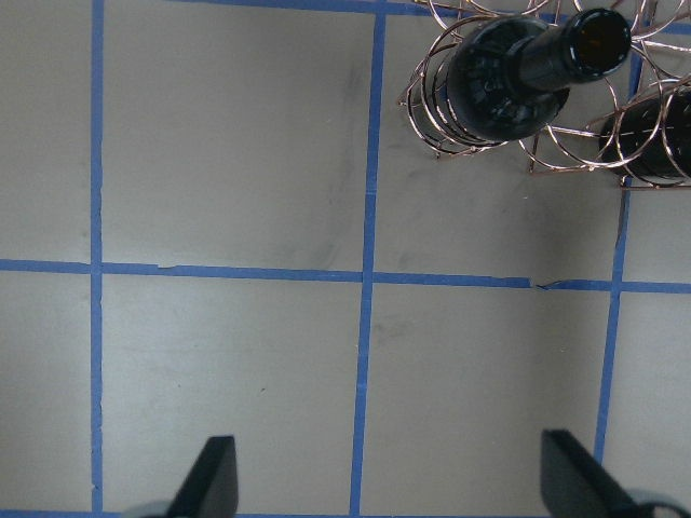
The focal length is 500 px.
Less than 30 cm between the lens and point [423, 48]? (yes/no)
no
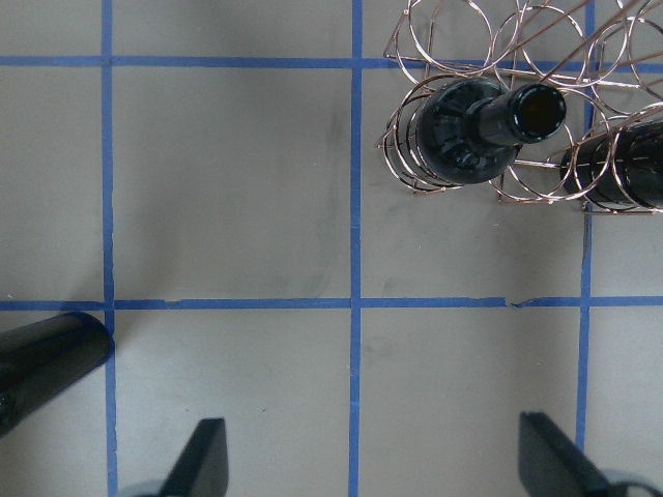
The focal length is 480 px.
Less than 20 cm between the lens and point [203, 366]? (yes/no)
no
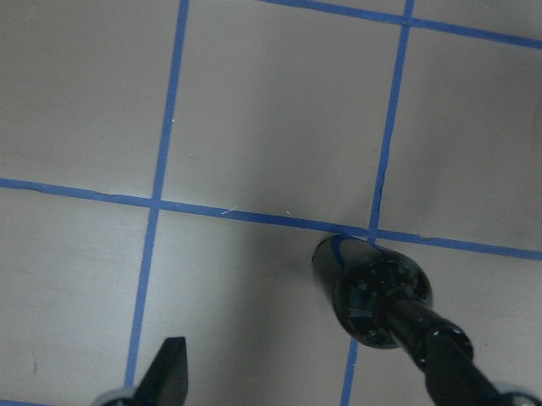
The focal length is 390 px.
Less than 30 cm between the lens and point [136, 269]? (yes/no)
no
